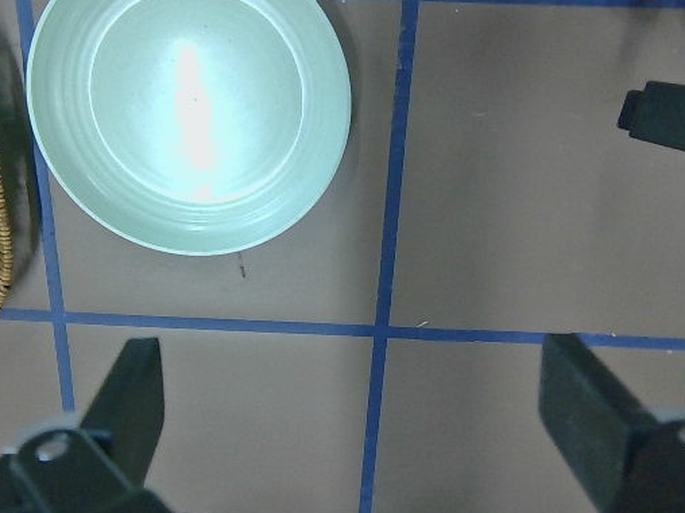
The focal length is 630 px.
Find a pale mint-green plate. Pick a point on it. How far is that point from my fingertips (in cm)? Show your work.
Where the fingertips would meet: pixel (350, 347), depth ~ 15.9 cm
Pale mint-green plate: pixel (190, 89), depth ~ 39.6 cm
Ahead = object depth - fingertip depth = 39.6 - 15.9 = 23.7 cm
Right of the fingertips ~ -8.3 cm
Down from the fingertips ~ -10.5 cm
Straight-line distance = sqrt(ahead**2 + right**2 + down**2) = sqrt(23.7**2 + (-8.3)**2 + (-10.5)**2) = 27.2 cm
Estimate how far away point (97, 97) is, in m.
0.40
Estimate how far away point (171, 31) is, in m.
0.38
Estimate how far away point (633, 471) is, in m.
0.10
